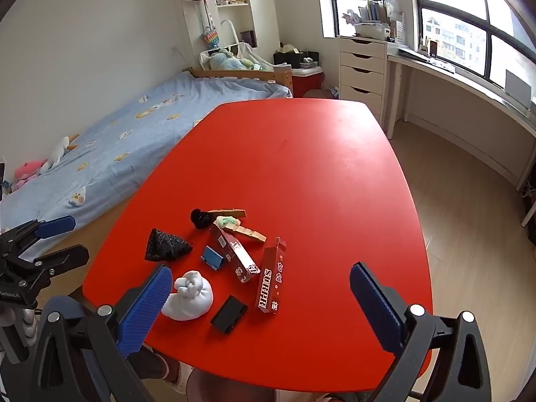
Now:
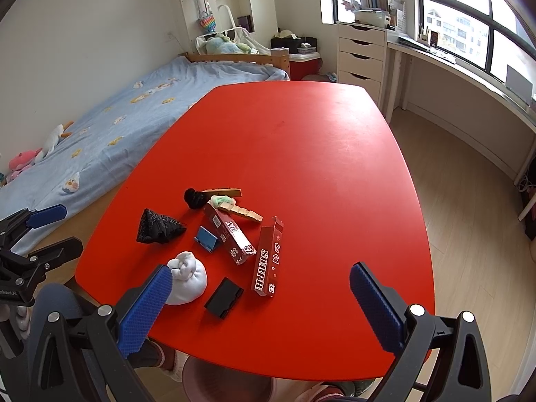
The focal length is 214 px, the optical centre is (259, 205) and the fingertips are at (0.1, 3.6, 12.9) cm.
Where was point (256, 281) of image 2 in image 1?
[260, 299]
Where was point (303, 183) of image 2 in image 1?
[306, 203]
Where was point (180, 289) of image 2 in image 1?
[187, 306]
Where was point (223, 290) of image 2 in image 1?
[228, 307]
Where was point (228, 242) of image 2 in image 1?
[233, 261]
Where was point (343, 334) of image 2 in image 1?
[345, 347]
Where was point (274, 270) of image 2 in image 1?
[277, 288]
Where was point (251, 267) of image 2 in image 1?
[255, 285]
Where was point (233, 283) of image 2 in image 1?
[238, 300]
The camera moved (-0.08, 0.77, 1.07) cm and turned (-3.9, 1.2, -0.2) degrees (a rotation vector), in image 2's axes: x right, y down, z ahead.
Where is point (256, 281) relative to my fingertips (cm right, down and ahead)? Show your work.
Match in image 1: (260, 299)
Lens distortion: small
With the camera's turn undone = (260, 299) rotated by (3.9, -1.2, 0.2) degrees = (255, 282)
Shift in x = 255 − 256 = -1 px, too small to triangulate
Depth by eye ≈ 20.7 cm
Right of the camera ≈ -0.3 cm
Down from the camera ≈ 7.7 cm
Offset = (right, down, depth) − fingertips = (-0.3, 7.7, 20.7) − (0.1, 3.6, 12.9) = (-0.4, 4.1, 7.8) cm
Between the fingers? no
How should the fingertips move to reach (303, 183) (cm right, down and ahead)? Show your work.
Match in image 1: (306, 203)
Lens distortion: small
With the camera's turn undone = (306, 203) rotated by (3.9, -1.2, 0.2) degrees = (301, 189)
Shift in y = 189 − 183 = 6 px, too small to triangulate
Depth by eye ≈ 30.7 cm
Right of the camera ≈ 6.5 cm
Down from the camera ≈ -3.2 cm
Offset = (right, down, depth) − fingertips = (6.5, -3.2, 30.7) − (0.1, 3.6, 12.9) = (6.4, -6.8, 17.8) cm
Between the fingers? no
